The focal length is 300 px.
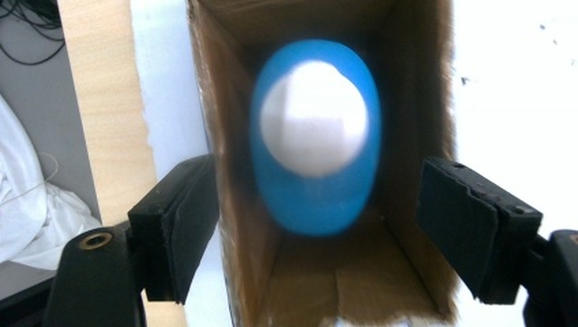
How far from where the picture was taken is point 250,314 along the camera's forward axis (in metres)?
0.138

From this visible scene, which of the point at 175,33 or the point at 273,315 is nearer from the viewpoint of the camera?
the point at 273,315

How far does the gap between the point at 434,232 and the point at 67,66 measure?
4.106 ft

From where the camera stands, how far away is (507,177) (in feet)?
0.888

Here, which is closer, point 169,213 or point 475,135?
point 169,213

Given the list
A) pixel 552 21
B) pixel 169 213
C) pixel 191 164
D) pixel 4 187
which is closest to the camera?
pixel 169 213

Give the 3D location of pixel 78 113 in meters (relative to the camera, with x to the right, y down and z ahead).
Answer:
(-0.722, -0.171, 1.004)

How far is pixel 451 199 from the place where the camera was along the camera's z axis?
0.080 m

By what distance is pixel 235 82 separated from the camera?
15.5cm

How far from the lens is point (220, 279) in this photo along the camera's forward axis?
1.018 feet

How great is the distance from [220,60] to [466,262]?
123mm

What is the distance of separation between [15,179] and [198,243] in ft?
4.158

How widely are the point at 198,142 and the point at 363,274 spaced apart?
20.7cm

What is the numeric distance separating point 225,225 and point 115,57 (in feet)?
0.886

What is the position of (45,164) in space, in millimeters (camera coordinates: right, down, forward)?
(-858, 1, 1032)

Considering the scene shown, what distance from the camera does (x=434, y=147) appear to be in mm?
122

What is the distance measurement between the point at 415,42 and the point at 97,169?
1.107 ft

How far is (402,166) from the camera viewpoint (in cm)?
15.9

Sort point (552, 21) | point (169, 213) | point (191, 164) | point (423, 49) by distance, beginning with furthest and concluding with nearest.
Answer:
1. point (552, 21)
2. point (423, 49)
3. point (191, 164)
4. point (169, 213)

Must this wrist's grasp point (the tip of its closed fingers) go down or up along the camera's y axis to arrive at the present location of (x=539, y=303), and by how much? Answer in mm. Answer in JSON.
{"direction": "down", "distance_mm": 22}

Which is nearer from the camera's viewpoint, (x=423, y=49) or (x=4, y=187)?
(x=423, y=49)

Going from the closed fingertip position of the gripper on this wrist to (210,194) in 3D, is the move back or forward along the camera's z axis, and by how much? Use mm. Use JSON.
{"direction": "back", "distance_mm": 19}

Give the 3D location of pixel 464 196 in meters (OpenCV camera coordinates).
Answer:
(0.044, 0.008, 0.075)

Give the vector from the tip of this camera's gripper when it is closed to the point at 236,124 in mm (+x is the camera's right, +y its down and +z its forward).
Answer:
(-36, -27, 33)

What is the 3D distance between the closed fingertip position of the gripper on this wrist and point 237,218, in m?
0.044

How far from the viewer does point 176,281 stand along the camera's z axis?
7.1 cm

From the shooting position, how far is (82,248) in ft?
0.211
